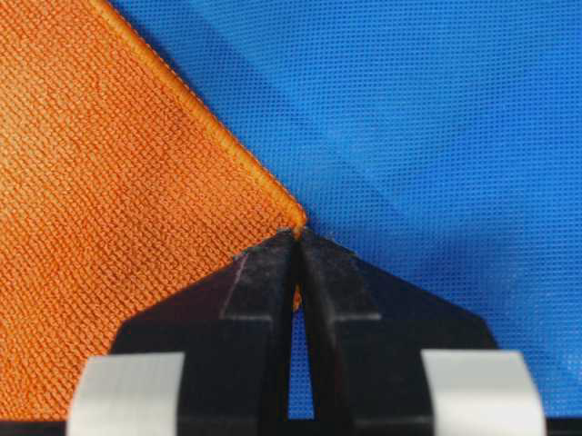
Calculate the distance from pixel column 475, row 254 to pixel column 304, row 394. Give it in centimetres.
6.3 centimetres
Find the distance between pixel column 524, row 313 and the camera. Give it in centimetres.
16.4 centimetres
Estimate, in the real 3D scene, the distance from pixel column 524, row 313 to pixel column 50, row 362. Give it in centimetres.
13.8 centimetres
